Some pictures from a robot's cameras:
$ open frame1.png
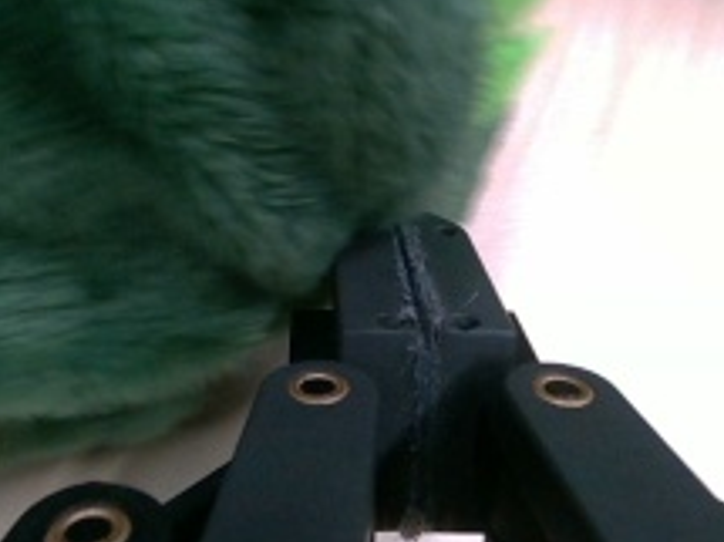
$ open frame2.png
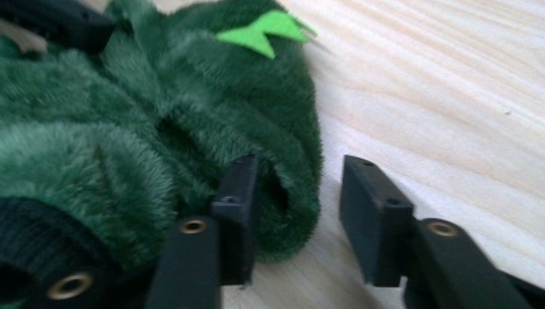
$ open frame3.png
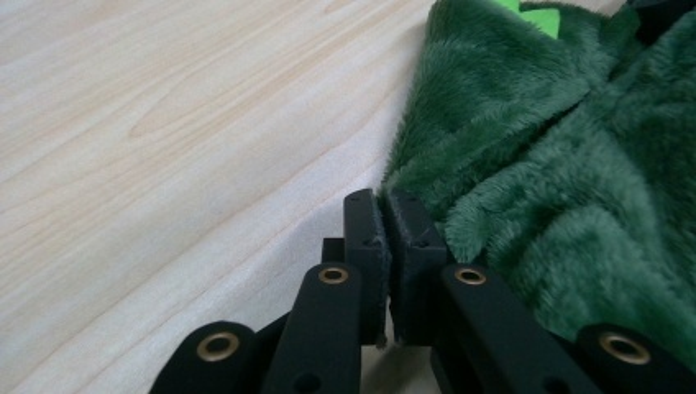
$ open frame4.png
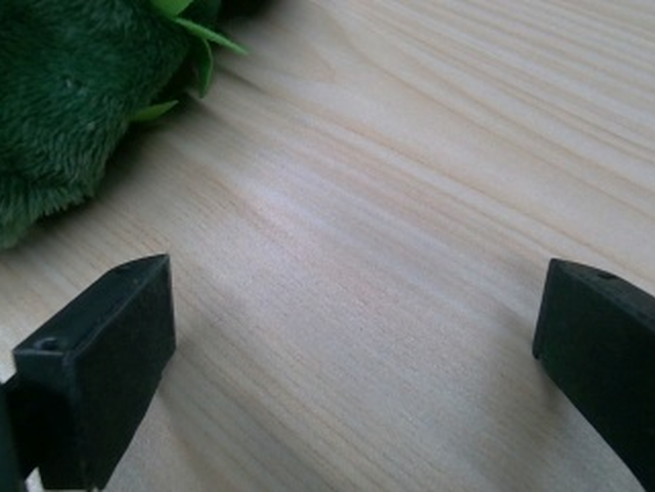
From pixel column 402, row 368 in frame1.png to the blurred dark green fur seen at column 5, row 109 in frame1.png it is 63 mm.
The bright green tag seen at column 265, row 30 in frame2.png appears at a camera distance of 97 mm.
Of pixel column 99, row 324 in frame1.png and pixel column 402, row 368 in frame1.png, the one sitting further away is pixel column 99, row 324 in frame1.png.
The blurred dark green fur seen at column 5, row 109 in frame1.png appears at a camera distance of 94 mm.
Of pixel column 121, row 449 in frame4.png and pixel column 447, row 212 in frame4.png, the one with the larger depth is pixel column 447, row 212 in frame4.png.
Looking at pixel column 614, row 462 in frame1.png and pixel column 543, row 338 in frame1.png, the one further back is pixel column 543, row 338 in frame1.png.
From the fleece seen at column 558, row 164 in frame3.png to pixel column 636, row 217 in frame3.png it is 23 mm.
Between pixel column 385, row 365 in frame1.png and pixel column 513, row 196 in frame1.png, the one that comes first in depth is pixel column 385, row 365 in frame1.png.
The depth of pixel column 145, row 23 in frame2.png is 106 mm.
